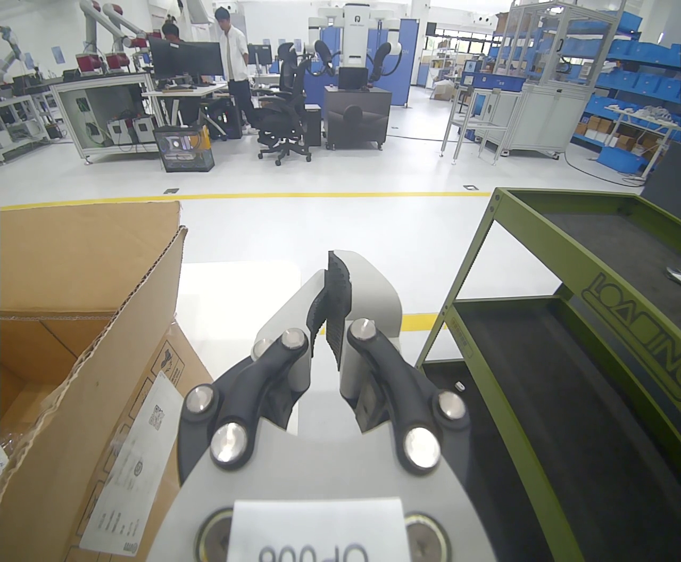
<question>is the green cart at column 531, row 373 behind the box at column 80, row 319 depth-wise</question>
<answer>yes</answer>
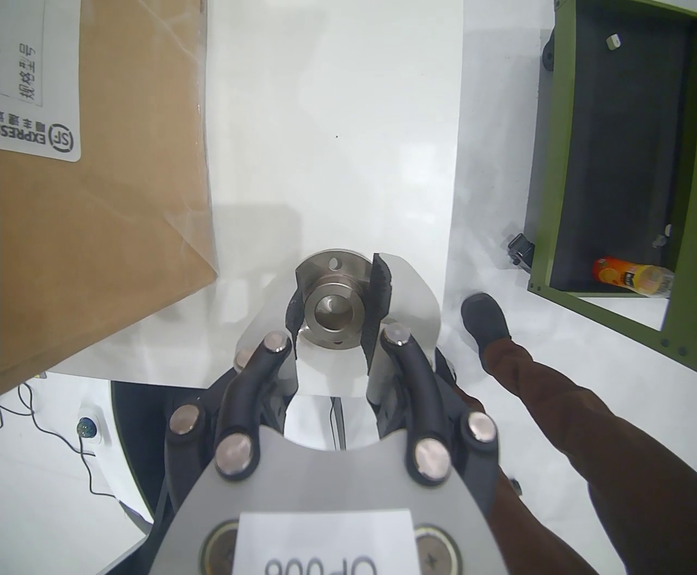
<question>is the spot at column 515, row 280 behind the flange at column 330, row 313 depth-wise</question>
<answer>yes</answer>
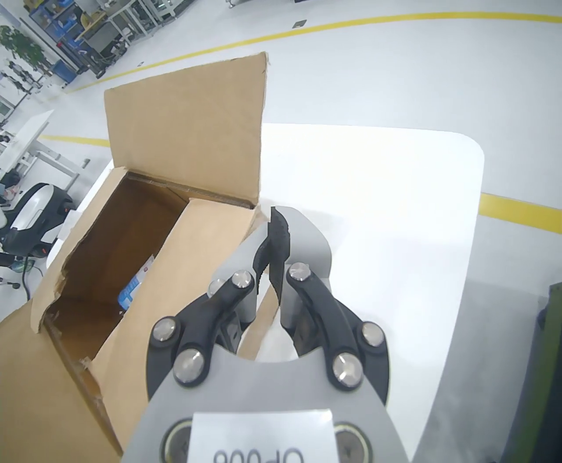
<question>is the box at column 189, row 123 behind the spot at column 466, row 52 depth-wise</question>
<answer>no</answer>
